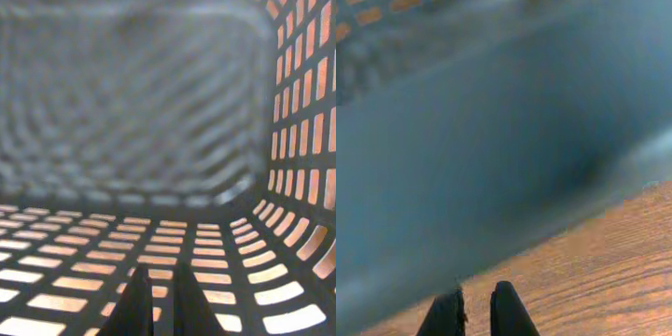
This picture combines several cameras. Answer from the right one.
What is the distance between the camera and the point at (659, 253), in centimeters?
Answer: approximately 29.8 cm
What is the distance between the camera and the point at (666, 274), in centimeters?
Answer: approximately 29.2 cm
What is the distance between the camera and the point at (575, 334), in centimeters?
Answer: approximately 27.7 cm
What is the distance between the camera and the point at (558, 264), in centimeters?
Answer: approximately 29.7 cm
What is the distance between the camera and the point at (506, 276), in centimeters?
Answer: approximately 29.3 cm
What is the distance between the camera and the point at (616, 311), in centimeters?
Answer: approximately 28.3 cm
